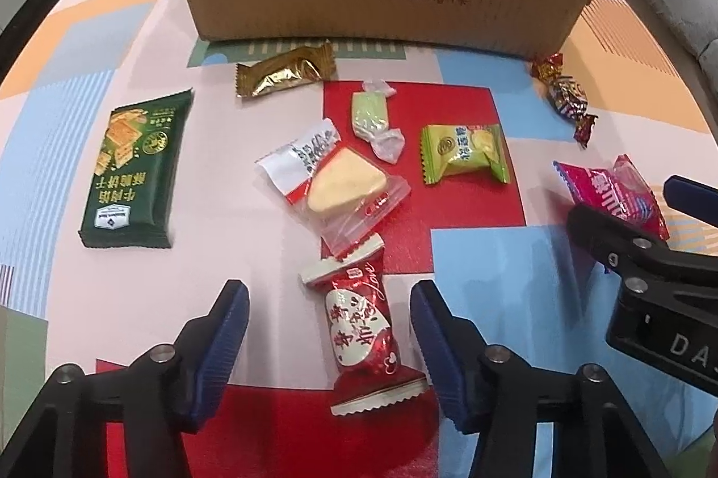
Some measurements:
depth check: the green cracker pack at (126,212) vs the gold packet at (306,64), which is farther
gold packet
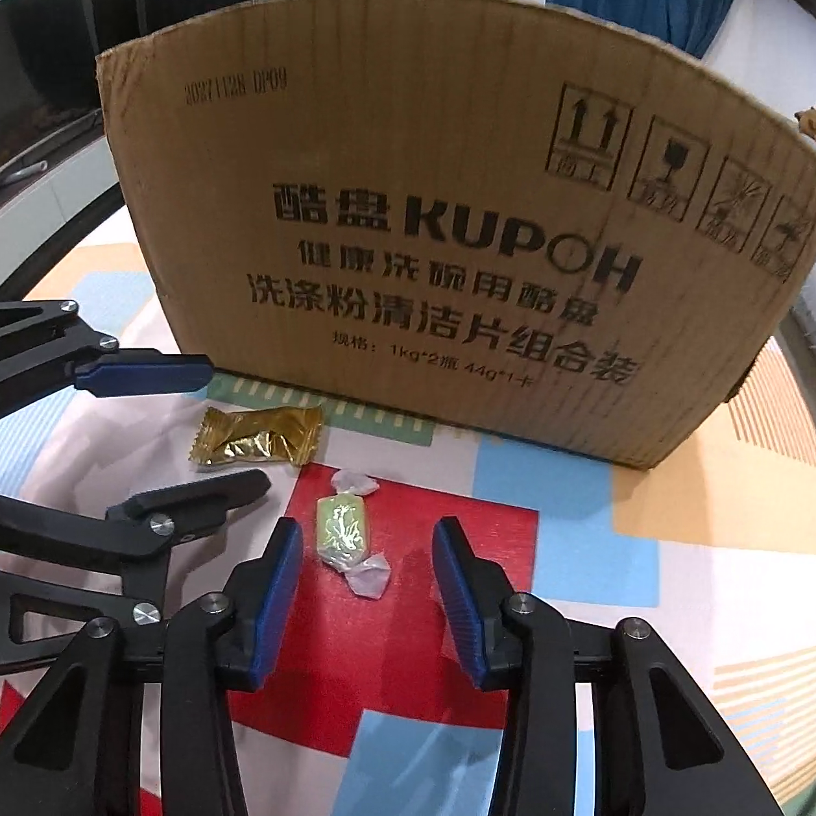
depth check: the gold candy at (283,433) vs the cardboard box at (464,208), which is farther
gold candy
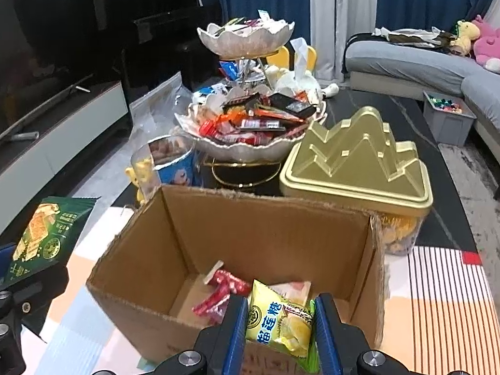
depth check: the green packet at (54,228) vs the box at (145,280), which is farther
box
